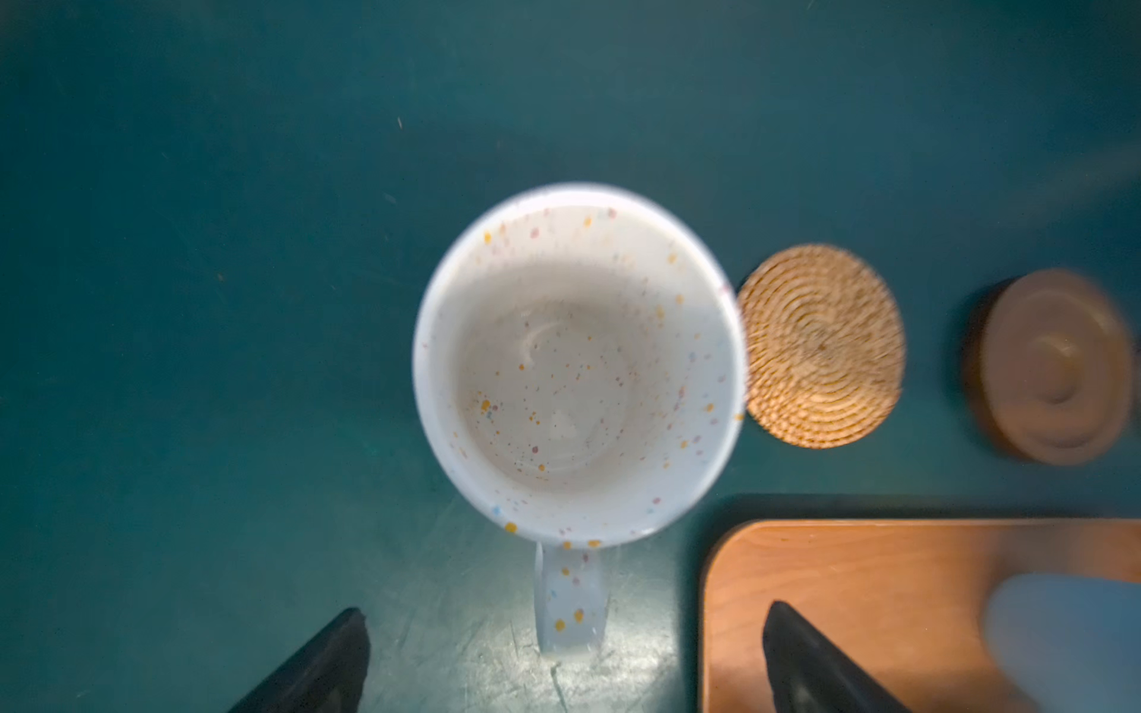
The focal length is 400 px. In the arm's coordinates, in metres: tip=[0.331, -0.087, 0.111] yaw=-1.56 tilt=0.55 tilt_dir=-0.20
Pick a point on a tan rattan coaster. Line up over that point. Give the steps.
Tan rattan coaster: at (820, 345)
Going straight down, the gripper lands at: (552, 595)
Gap right in the picture ~ 0.158 m
Gap up in the picture ~ 0.081 m
Picture right, in the arm's axes = (cos(yaw), sin(yaw)) = (cos(-1.56), sin(-1.56)) = (0.011, -1.000)
Picture up, in the arm's axes = (-sin(yaw), cos(yaw)) = (1.000, 0.011)
Move = gap right * picture right + gap up * picture up = 0.158 * (0.011, -1.000) + 0.081 * (1.000, 0.011) = (0.083, -0.157) m
Target = tip + move = (0.331, -0.087) + (0.083, -0.157) = (0.414, -0.244) m
Distance to move = sqrt(0.083**2 + (-0.157)**2) = 0.178 m
Lined up to begin with (within 0.02 m)? 0.178 >= 0.02, so no
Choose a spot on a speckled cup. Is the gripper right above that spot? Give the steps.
Speckled cup: at (580, 364)
Going straight down, the gripper lands at: (552, 595)
Gap right in the picture ~ 0.023 m
Gap up in the picture ~ 0.070 m
Picture right, in the arm's axes = (cos(yaw), sin(yaw)) = (cos(-1.56), sin(-1.56)) = (0.011, -1.000)
Picture up, in the arm's axes = (-sin(yaw), cos(yaw)) = (1.000, 0.011)
Move = gap right * picture right + gap up * picture up = 0.023 * (0.011, -1.000) + 0.070 * (1.000, 0.011) = (0.070, -0.022) m
Target = tip + move = (0.331, -0.087) + (0.070, -0.022) = (0.401, -0.109) m
Distance to move = sqrt(0.070**2 + (-0.022)**2) = 0.073 m
Lined up (within 0.02 m)? 0.073 >= 0.02, so no
